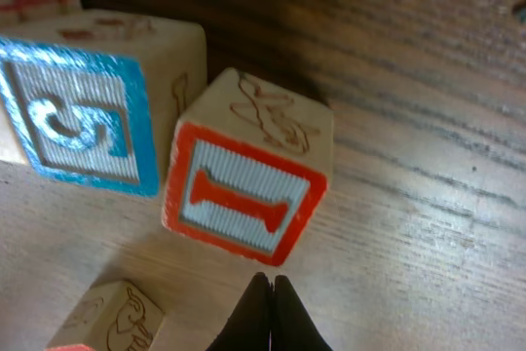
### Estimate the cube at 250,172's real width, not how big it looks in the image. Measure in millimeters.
29

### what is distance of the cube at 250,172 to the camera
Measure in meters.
0.06

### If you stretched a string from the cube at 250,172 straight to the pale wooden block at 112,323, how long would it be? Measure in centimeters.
11

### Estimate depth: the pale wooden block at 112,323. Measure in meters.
0.13

